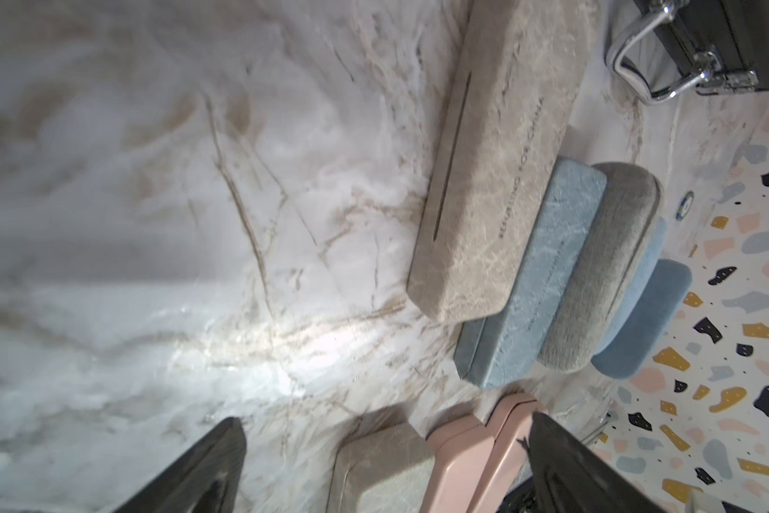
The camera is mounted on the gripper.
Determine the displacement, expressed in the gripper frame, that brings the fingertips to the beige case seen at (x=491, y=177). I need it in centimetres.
right by 5, up by 6 and forward by 8
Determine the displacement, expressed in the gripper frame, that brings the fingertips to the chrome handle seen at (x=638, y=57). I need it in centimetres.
right by 20, up by 12 and forward by 21
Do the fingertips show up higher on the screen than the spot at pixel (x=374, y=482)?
yes
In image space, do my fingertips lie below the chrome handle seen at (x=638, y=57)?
yes
